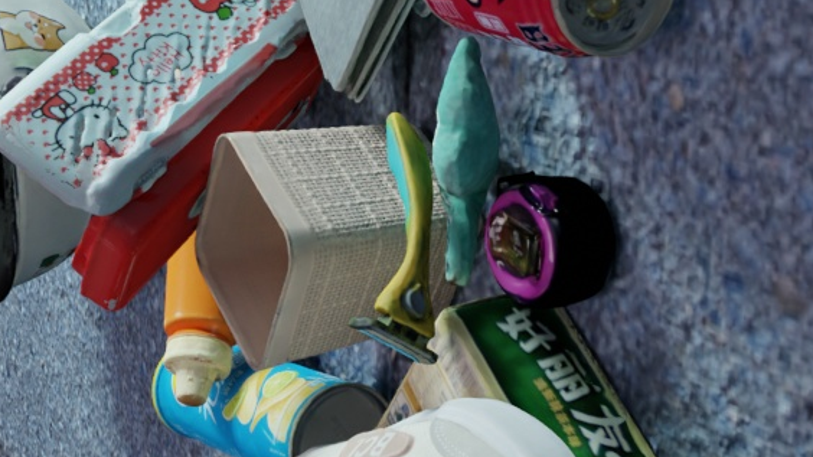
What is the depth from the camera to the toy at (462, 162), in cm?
58.9
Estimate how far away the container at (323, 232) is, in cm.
65.5
